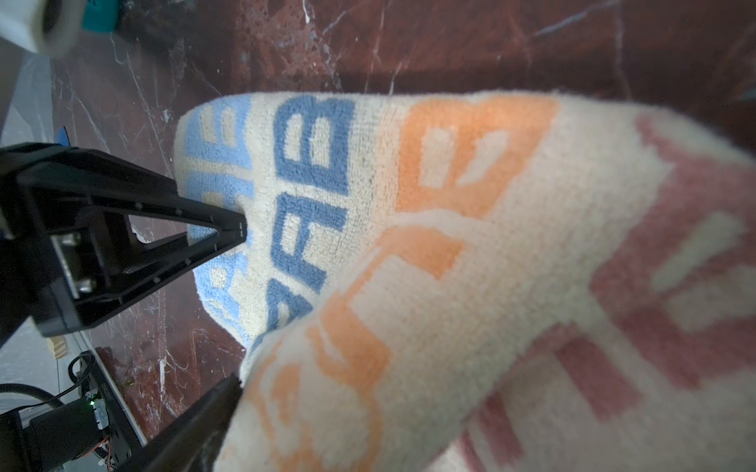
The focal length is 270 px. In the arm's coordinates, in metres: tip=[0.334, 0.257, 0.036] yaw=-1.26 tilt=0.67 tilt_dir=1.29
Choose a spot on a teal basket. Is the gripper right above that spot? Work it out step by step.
Teal basket: pixel (100, 18)
Where the gripper would land: (400, 353)
Error right in the image ≈ -0.279 m
Error up in the image ≈ 0.213 m
Image right, in the arm's axes = (cos(yaw), sin(yaw)) = (cos(-1.26), sin(-1.26)) = (0.306, -0.952)
Image up, in the arm's axes = (-sin(yaw), cos(yaw)) = (0.952, 0.306)
Move = error right * image right + error up * image up = -0.279 * (0.306, -0.952) + 0.213 * (0.952, 0.306) = (0.117, 0.331) m
Target = tip + move = (0.334, 0.257) + (0.117, 0.331) = (0.451, 0.588) m
Distance to move = sqrt(0.117^2 + 0.331^2) = 0.351 m
Lined up (within 0.02 m)? 0.351 >= 0.02, so no
